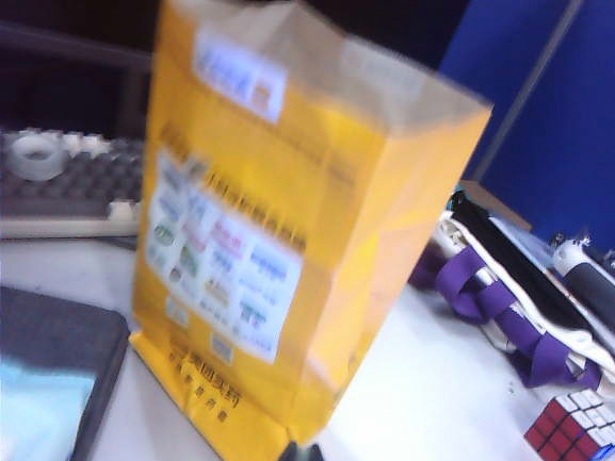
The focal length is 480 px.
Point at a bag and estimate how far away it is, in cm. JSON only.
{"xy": [309, 154], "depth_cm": 21.0}
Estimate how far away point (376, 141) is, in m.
0.189
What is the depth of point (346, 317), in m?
0.265
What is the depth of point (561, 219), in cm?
88.4
